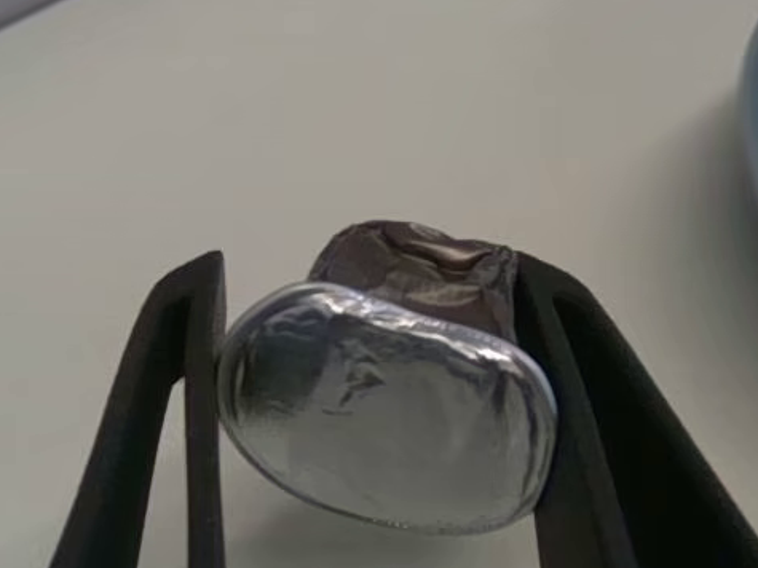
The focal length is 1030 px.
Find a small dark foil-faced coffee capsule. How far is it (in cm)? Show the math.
Position in the image: (386, 406)
Edges: (356, 515), (432, 230)
Apparent size = √((432 - 356)² + (515 - 230)²) = 295 px
Real size ≈ 3.1 cm
Depth = focal length × real size / apparent size = 1030 × 3.1 / 295 = 10.8 cm
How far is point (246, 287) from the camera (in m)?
0.177
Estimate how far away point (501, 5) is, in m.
0.206
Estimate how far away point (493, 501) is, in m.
0.102
